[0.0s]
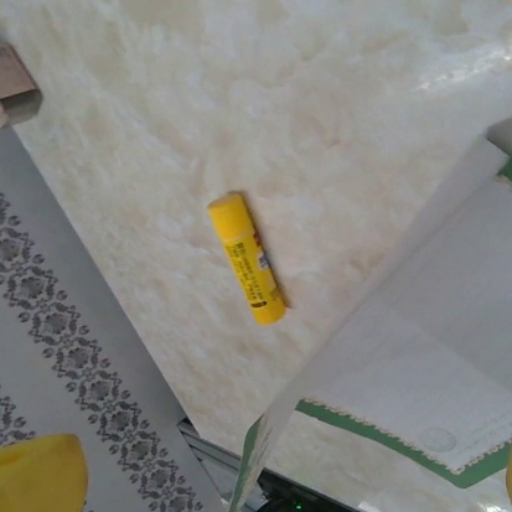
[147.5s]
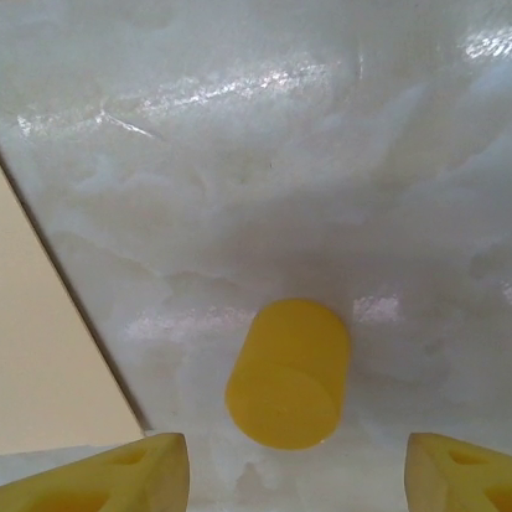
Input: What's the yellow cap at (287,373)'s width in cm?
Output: Around 2.3 centimeters
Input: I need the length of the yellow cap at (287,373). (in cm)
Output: Around 3.4 centimeters
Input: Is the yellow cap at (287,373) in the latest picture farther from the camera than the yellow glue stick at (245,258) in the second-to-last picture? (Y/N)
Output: N
